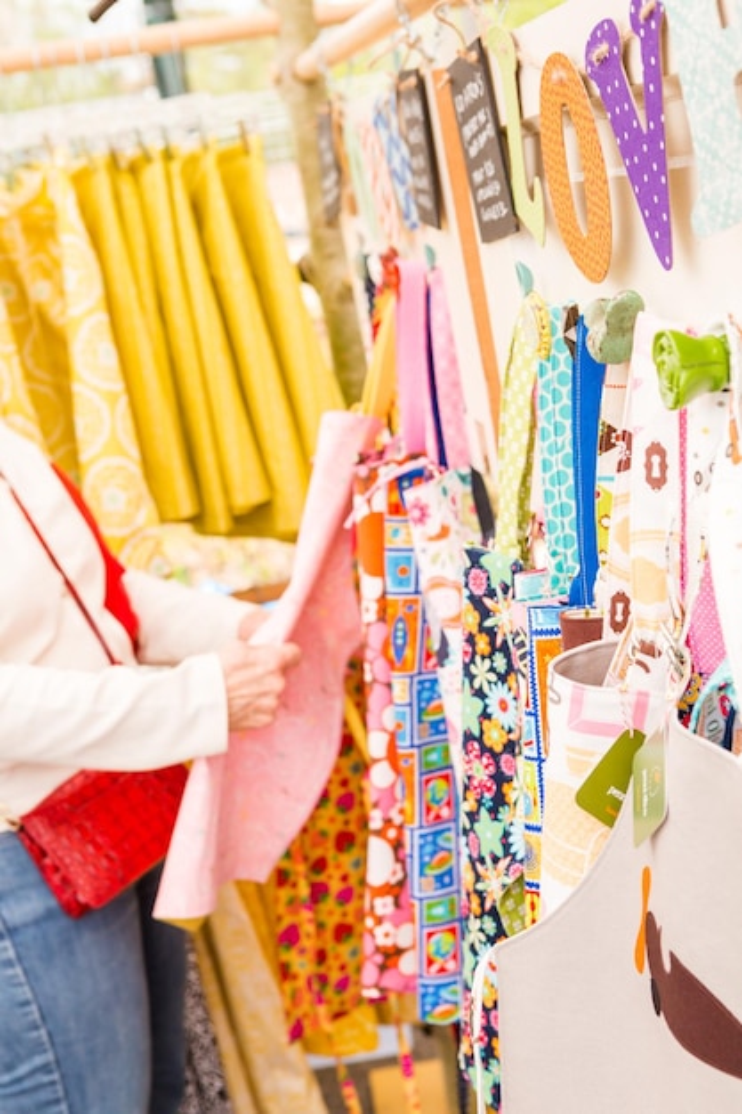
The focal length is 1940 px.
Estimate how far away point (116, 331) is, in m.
2.899
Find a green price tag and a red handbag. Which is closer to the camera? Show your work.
Green price tag: at (650, 787), depth ≈ 148.6 cm
Red handbag: at (102, 833), depth ≈ 242.0 cm
Comparison: 148.6 < 242.0
Closer: green price tag
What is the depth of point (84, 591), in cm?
246.7
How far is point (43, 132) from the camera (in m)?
2.926
